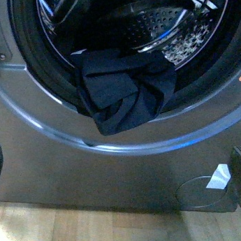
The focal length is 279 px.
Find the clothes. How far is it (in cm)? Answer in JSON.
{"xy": [123, 93], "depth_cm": 47.4}
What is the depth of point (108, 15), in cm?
82.1
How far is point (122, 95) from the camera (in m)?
0.472
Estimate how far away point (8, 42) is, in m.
0.430
